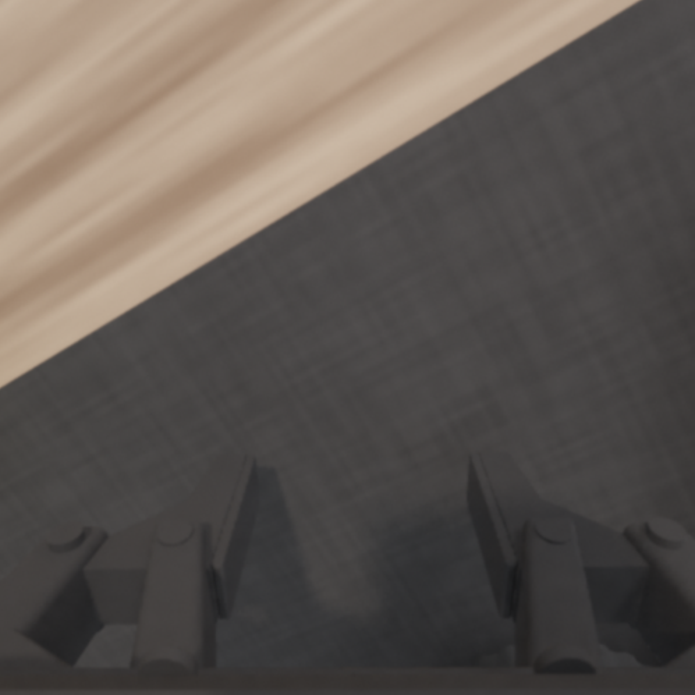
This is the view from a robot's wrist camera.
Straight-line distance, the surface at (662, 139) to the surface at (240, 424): 9 centimeters.
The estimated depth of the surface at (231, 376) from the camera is 10 centimeters.
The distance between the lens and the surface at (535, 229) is 9 centimeters.
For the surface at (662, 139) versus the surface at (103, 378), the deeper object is the surface at (103, 378).
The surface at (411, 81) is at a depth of 8 centimeters.
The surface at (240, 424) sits 11 centimeters from the camera.
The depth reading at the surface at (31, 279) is 10 centimeters.
